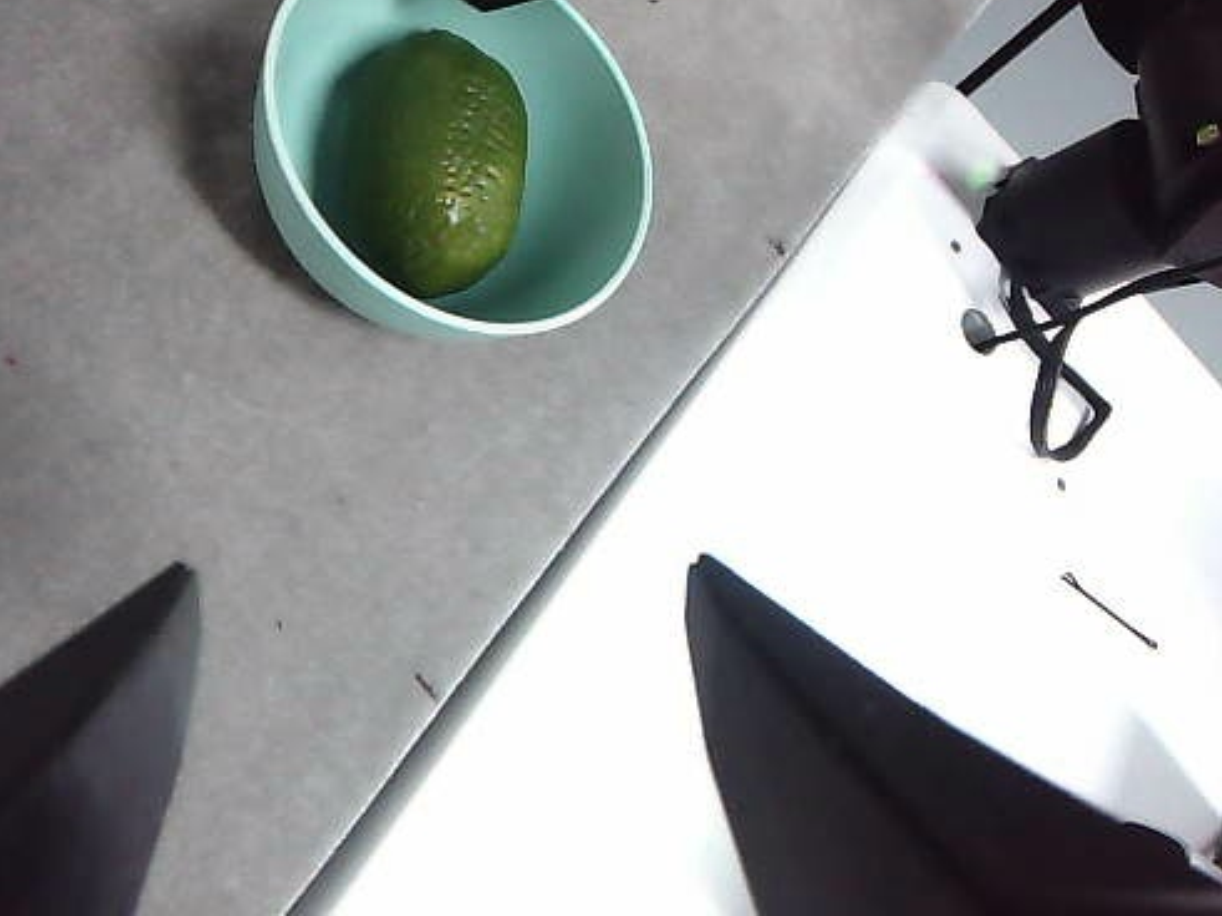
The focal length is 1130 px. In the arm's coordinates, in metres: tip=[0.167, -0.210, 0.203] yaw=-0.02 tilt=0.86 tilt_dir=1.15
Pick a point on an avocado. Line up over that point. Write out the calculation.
Avocado: at (436, 163)
Going straight down, the gripper lands at: (138, 724)
Gap right in the picture: about 0.056 m
Gap up in the picture: about 0.145 m
Picture right, in the arm's axes = (cos(yaw), sin(yaw)) = (cos(-0.02), sin(-0.02)) = (1.000, -0.020)
Picture up, in the arm's axes = (-sin(yaw), cos(yaw)) = (0.020, 1.000)
Move = gap right * picture right + gap up * picture up = 0.056 * (1.000, -0.020) + 0.145 * (0.020, 1.000) = (0.059, 0.144) m
New position = tip + move = (0.167, -0.210) + (0.059, 0.144) = (0.226, -0.066) m
Length of the move = sqrt(0.059^2 + 0.144^2) = 0.156 m
Lined up before moving (within 0.02 m)? 0.156 >= 0.02, so no
